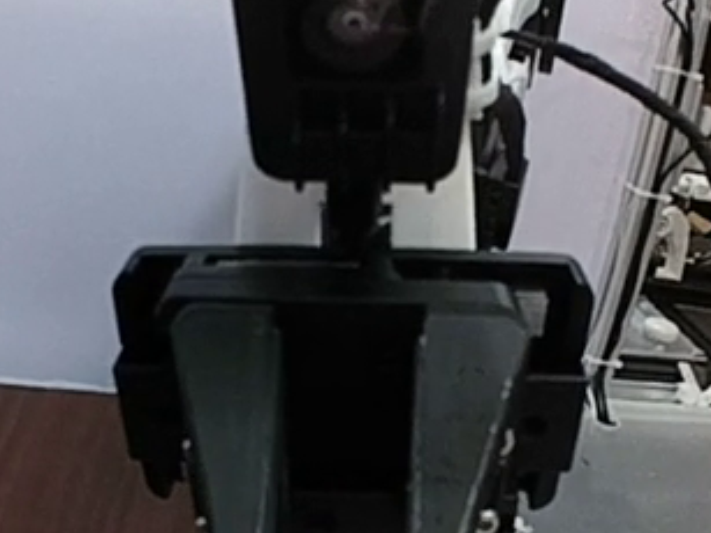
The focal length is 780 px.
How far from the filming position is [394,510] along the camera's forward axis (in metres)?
0.165

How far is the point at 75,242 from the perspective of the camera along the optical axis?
2.112ft

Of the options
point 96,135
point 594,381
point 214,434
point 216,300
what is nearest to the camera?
point 214,434

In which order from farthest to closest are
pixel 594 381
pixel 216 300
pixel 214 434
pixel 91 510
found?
pixel 594 381
pixel 91 510
pixel 216 300
pixel 214 434

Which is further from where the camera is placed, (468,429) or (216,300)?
(216,300)

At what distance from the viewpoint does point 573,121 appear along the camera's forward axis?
670 millimetres

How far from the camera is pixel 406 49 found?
0.366 feet

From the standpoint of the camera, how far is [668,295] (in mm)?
1110

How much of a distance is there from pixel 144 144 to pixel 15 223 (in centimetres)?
13.5

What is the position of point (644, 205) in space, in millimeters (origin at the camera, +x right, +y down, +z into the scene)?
(266, -60, 686)

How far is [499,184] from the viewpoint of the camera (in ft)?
0.935

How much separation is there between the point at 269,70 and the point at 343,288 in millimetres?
49

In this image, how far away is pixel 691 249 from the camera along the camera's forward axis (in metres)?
1.201

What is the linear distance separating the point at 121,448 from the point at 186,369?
0.468m

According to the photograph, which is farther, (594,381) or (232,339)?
(594,381)

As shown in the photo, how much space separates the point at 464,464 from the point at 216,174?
21.64 inches

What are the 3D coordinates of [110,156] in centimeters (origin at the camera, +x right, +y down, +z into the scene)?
(-20.3, -9.4, 62.4)

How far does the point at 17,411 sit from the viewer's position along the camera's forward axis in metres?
0.581

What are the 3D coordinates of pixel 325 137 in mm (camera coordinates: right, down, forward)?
(-5, -21, 124)

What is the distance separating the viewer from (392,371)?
15.0cm

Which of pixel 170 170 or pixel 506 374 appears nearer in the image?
pixel 506 374

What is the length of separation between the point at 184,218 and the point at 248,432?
0.546 meters

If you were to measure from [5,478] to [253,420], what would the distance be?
45.7 cm
